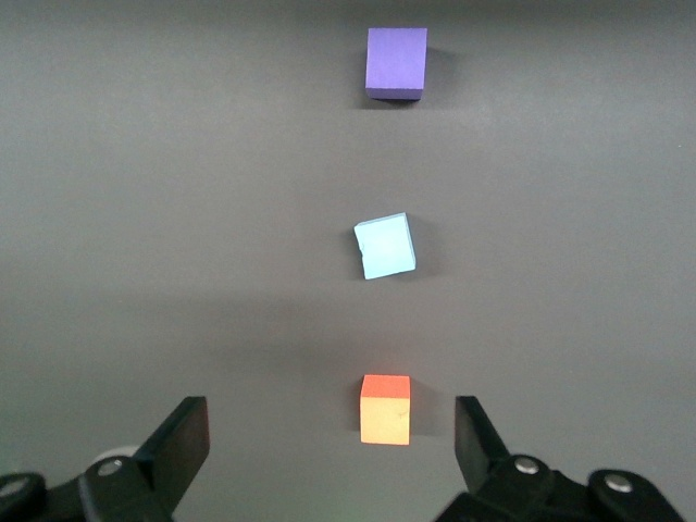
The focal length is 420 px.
Input: For point column 642, row 69 and point column 657, row 495, whose distance to the camera is larger? Answer in JSON.
Output: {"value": "point column 642, row 69"}
Input: What's the depth of point column 657, row 162 in this frame? (in millimeters) Answer in JSON.
Output: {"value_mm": 477}
Input: Who's closer to the camera, point column 393, row 57 or point column 544, row 213? Answer in JSON.
Output: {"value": "point column 393, row 57"}
Input: Say the depth of point column 274, row 66. (in millimeters) Answer in JSON.
Output: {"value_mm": 508}
Input: Please estimate how far point column 274, row 66 lies from point column 642, row 69. (in millimeters) Answer in JSON.
Output: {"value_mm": 418}
